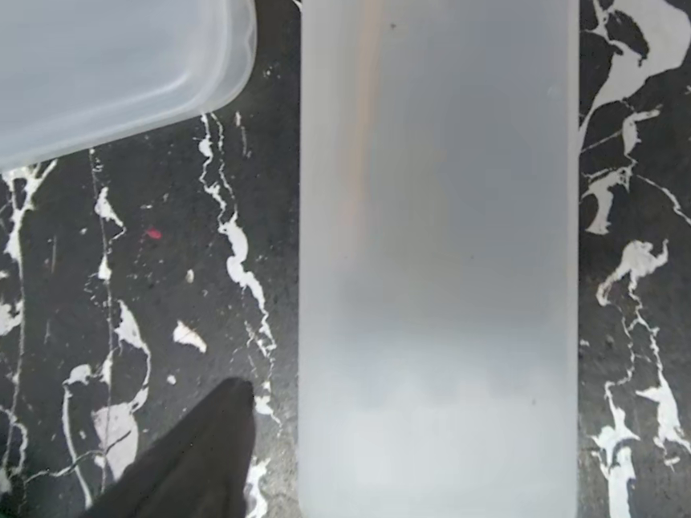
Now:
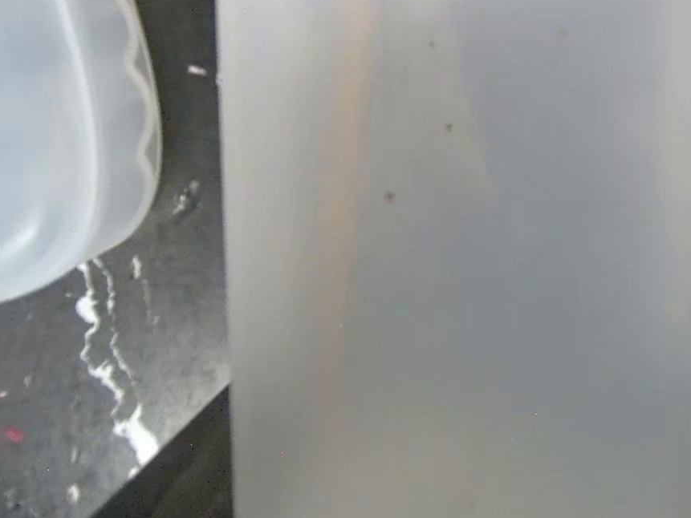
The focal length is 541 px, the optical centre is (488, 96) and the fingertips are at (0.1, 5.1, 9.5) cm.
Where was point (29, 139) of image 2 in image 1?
[186, 24]
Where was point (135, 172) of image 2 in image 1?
[242, 51]
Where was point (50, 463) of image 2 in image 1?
[177, 254]
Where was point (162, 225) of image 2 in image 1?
[255, 91]
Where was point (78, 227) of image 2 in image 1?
[211, 76]
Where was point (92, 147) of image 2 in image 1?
[225, 27]
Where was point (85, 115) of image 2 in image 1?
[222, 8]
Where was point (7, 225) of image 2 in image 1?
[170, 73]
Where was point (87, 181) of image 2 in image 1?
[220, 48]
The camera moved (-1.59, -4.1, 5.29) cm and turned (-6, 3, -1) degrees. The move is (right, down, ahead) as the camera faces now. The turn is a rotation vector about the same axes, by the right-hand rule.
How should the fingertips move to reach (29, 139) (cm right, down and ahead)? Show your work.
In image 1: (186, 24)
Lens distortion: small
With the camera's turn undone = (186, 24) rotated by (6, -3, 1) degrees = (143, -44)
Parallax in y = -44 − 139 = -183 px
Pixels from centre = -44 − 96 = -140 px
Depth = (focal length × move down − pixels from centre × move ahead) / parallax = (541 × (-4.1) − (-140) × 5.29) / (-183) = (-2218.1 − (-740.6)) / (-183) = -1477.5 / (-183) = 8.1 cm
Right of the camera = (x − centre x) × depth / focal length = (29 − 488) × 8.1 / 541 = -6.9 cm
Down from the camera = (y − centre y) × depth / focal length = (139 − 96) × 8.1 / 541 = 0.6 cm
Offset = (right, down, depth) − fingertips = (-6.9, 0.6, 8.1) − (0.1, 5.1, 9.5) = (-7.0, -4.5, -1.4) cm
Between the fingers? no
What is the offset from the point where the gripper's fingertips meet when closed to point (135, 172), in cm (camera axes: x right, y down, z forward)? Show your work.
In image 1: (242, 51)
Lens distortion: small
With the camera's turn undone = (242, 51) rotated by (6, -3, 1) degrees = (204, -13)
Parallax in y = -13 − 172 = -185 px
Pixels from centre = -13 − 96 = -109 px
Depth = (focal length × move down − pixels from centre × move ahead) / parallax = (541 × (-4.1) − (-109) × 5.29) / (-185) = (-2218.1 − (-576.61)) / (-185) = -1641.49 / (-185) = 8.9 cm
Right of the camera = (x − centre x) × depth / focal length = (135 − 488) × 8.9 / 541 = -5.8 cm
Down from the camera = (y − centre y) × depth / focal length = (172 − 96) × 8.9 / 541 = 1.3 cm
Offset = (right, down, depth) − fingertips = (-5.8, 1.3, 8.9) − (0.1, 5.1, 9.5) = (-5.9, -3.8, -0.6) cm
Between the fingers? no
